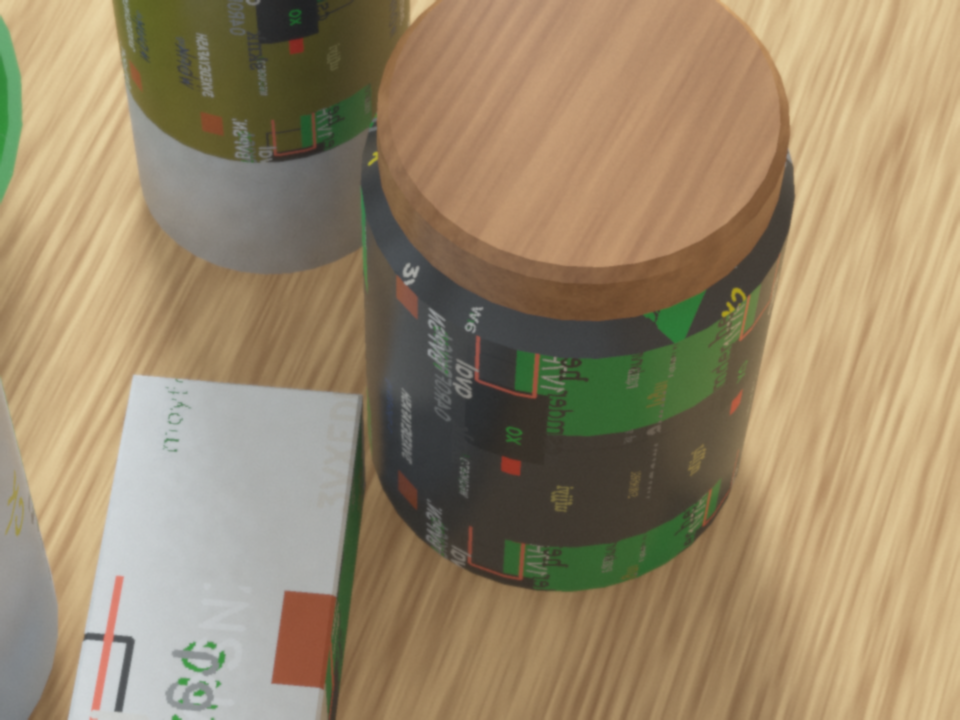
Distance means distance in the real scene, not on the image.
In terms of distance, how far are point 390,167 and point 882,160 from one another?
17.6cm

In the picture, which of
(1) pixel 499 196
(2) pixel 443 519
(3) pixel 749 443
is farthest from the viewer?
(3) pixel 749 443

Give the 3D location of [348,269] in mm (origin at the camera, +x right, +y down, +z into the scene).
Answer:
(-28, -20, 552)

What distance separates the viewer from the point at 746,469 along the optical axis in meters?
0.527

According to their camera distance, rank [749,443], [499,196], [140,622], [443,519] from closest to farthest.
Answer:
[499,196] < [140,622] < [443,519] < [749,443]

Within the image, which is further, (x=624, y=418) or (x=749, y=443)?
(x=749, y=443)

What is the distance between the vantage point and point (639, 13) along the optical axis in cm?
44.7

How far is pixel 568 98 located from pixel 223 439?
100mm

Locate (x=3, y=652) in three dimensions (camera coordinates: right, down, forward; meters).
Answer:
(-0.086, 0.053, 0.461)

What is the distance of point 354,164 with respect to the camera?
0.528m

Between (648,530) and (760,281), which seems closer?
(760,281)

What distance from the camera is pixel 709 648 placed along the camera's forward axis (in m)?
0.505

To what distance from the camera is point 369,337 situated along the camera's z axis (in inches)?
18.87

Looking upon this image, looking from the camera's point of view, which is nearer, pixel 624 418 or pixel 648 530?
pixel 624 418

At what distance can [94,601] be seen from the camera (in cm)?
46.6

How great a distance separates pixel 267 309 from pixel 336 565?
0.091 meters

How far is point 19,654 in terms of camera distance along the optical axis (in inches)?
18.48

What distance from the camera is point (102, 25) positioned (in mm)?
586

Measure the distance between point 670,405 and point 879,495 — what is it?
0.293 ft

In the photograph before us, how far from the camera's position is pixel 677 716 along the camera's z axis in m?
0.497

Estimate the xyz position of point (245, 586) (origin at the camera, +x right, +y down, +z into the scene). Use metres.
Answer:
(-0.043, 0.041, 0.469)

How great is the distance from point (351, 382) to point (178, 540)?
0.246 ft

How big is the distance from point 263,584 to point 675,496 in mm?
80
